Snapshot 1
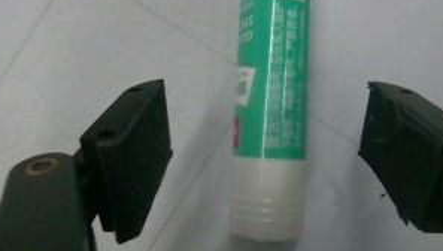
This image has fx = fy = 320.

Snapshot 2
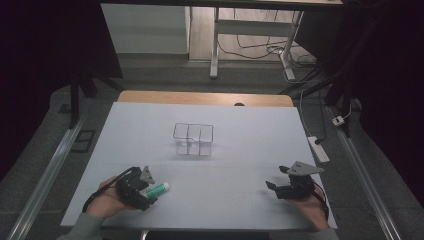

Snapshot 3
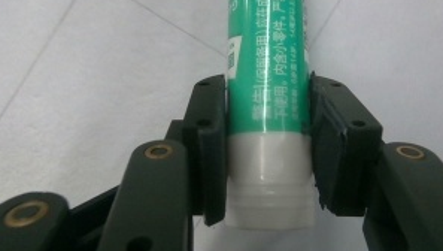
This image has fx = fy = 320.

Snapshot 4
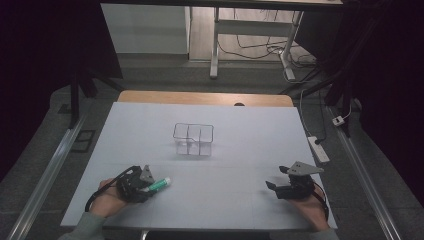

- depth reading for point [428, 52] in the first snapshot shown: 11.7 cm
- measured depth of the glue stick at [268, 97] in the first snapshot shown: 10.2 cm
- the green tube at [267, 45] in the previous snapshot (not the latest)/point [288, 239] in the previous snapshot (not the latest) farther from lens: Point [288, 239] in the previous snapshot (not the latest)
